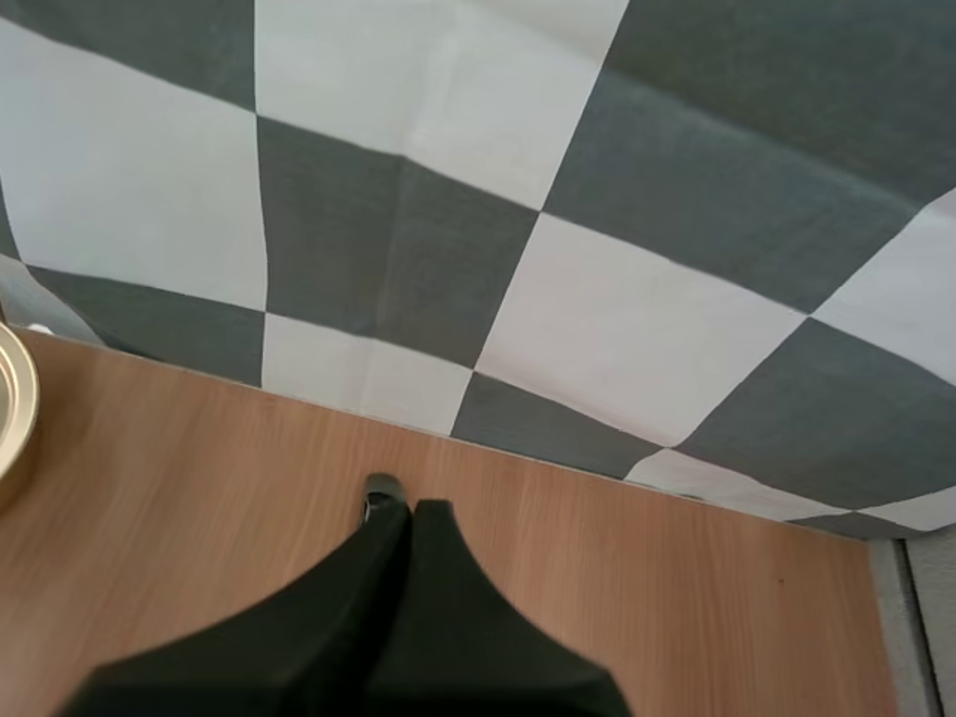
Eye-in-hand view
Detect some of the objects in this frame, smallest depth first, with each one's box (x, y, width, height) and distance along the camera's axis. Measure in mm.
checkered cloth: [0, 0, 956, 536], 300 mm
round metal can: [0, 323, 39, 186], 358 mm

